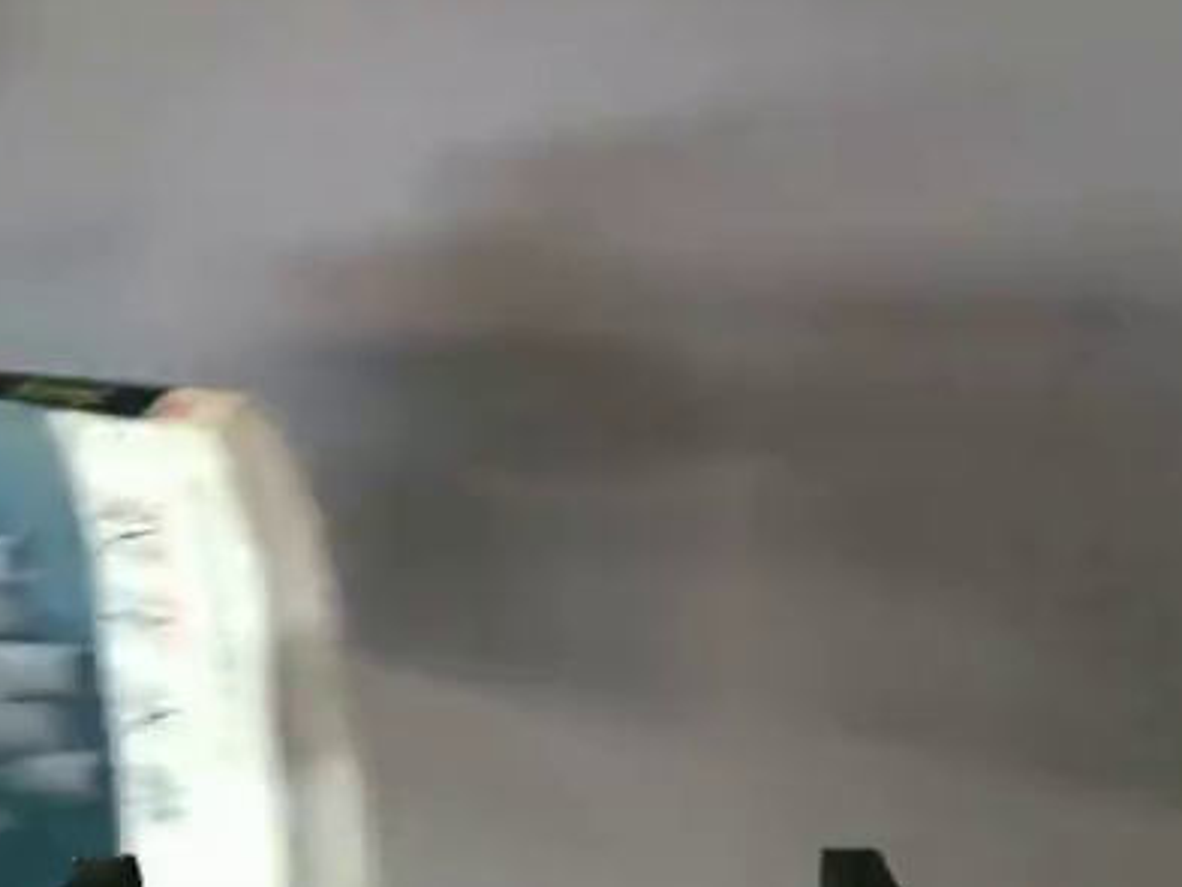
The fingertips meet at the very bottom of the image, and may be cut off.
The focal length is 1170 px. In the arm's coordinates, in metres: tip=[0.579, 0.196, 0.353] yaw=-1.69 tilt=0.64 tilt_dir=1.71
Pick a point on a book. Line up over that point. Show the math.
Book: at (22, 635)
Where the gripper would land: (1089, 395)
Gap right in the image ≈ -0.219 m
Gap up in the image ≈ -0.044 m
Image right, in the arm's axes = (cos(yaw), sin(yaw)) = (cos(-1.69), sin(-1.69)) = (-0.119, -0.993)
Image up, in the arm's axes = (-sin(yaw), cos(yaw)) = (0.993, -0.119)
Move = gap right * image right + gap up * image up = -0.219 * (-0.119, -0.993) + (-0.044) * (0.993, -0.119) = (-0.018, 0.223) m
Target = tip + move = (0.579, 0.196) + (-0.018, 0.223) = (0.561, 0.419) m
Length of the move = sqrt((-0.018)^2 + 0.223^2) = 0.224 m
Lined up already (within 0.02 m)? 0.224 >= 0.02, so no
